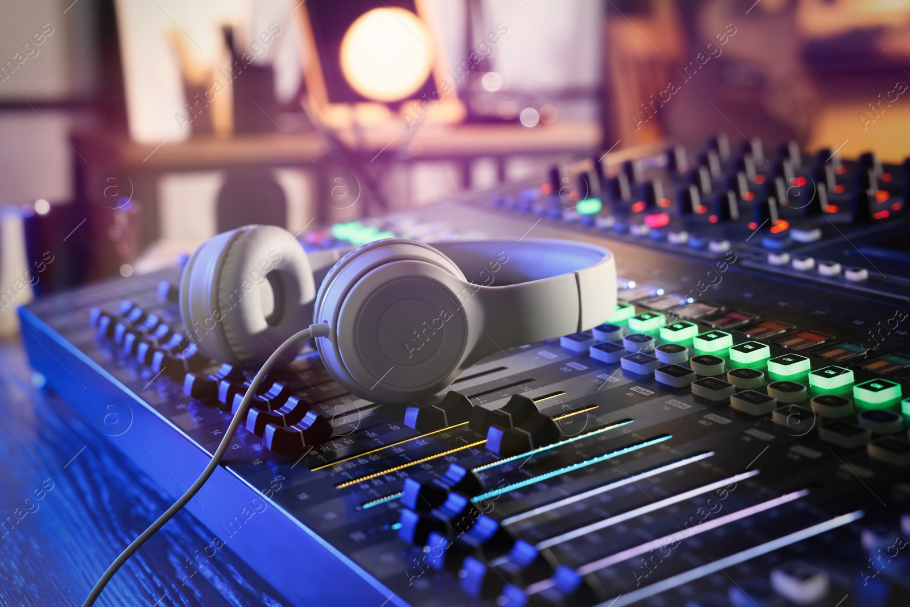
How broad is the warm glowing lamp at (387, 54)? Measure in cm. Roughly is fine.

about 12 centimetres

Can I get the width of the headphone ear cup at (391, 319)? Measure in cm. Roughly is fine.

about 7 centimetres

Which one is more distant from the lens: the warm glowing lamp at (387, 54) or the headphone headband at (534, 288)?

the warm glowing lamp

